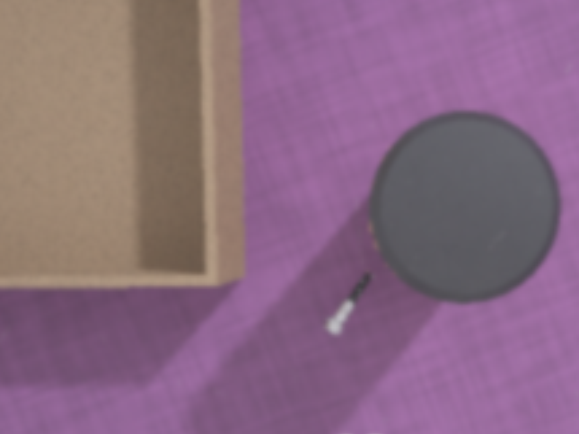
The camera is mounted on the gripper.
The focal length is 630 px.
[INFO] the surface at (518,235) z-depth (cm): 20.4
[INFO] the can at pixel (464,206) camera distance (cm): 20.7
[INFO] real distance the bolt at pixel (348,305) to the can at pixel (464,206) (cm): 13.1
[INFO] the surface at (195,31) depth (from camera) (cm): 34.4
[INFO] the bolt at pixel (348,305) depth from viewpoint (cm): 32.4
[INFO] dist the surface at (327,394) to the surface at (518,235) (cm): 16.6
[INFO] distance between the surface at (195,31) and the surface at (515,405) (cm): 25.7
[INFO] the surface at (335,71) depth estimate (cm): 33.7
